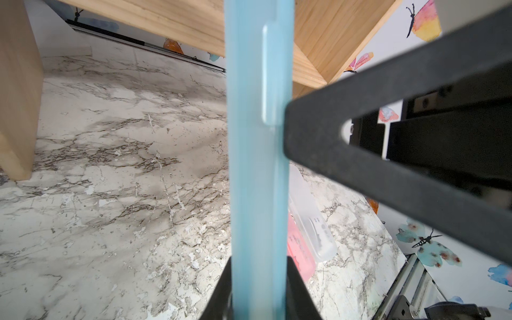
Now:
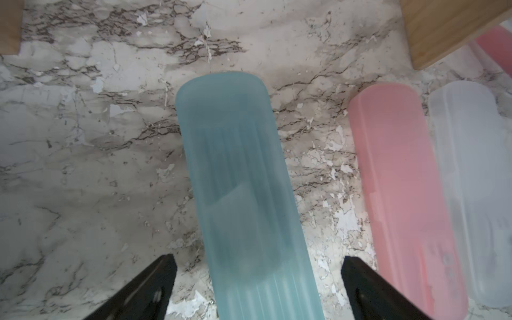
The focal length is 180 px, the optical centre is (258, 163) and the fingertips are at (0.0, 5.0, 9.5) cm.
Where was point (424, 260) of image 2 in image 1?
[288, 244]
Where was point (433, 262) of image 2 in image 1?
[292, 243]
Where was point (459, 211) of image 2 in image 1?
[298, 219]
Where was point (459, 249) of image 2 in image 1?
[303, 236]
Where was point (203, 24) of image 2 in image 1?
[155, 152]
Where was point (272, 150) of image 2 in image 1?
[203, 209]
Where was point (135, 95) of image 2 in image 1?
[116, 192]
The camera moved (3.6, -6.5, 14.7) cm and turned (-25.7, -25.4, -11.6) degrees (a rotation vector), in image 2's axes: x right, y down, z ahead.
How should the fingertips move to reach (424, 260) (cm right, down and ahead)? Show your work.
In image 1: (288, 244)
Lens distortion: small
With the camera's turn undone = (288, 244) rotated by (25.7, 25.4, 11.6) degrees = (364, 177)
Parallax in y = 177 − 260 = -83 px
Pixels from centre = 177 − 163 = 14 px
Depth = (focal length × move down − pixels from centre × move ahead) ÷ parallax = (180 × (-6.5) − 14 × 14.7) ÷ (-83) = (-1170 − 205.8) ÷ (-83) = -1375.8 ÷ (-83) = 16.6 cm
Right of the camera ≈ 15.4 cm
Down from the camera ≈ 8.5 cm
Offset = (right, down, depth) − fingertips = (15.4, 8.5, 16.6) − (0.0, 5.0, 9.5) = (15.4, 3.5, 7.1) cm
Would the fingertips close on that exact spot? no
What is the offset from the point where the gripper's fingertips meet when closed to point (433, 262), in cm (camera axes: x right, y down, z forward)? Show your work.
In image 1: (292, 243)
Lens distortion: small
With the camera's turn undone = (292, 243) rotated by (25.7, 25.4, 11.6) degrees = (369, 177)
Parallax in y = 177 − 262 = -85 px
Pixels from centre = 177 − 163 = 14 px
Depth = (focal length × move down − pixels from centre × move ahead) ÷ parallax = (180 × (-6.5) − 14 × 14.7) ÷ (-85) = (-1170 − 205.8) ÷ (-85) = -1375.8 ÷ (-85) = 16.2 cm
Right of the camera ≈ 15.8 cm
Down from the camera ≈ 8.4 cm
Offset = (right, down, depth) − fingertips = (15.8, 8.4, 16.2) − (0.0, 5.0, 9.5) = (15.8, 3.4, 6.7) cm
Would the fingertips close on that exact spot? no
